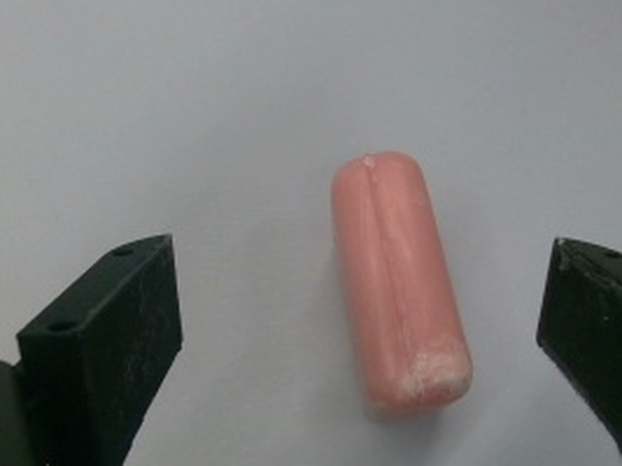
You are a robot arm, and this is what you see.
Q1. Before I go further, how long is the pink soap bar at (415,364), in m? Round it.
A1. 0.08 m.

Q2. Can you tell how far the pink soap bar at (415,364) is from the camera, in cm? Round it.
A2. 13 cm.

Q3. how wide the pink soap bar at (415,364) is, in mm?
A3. 29 mm.

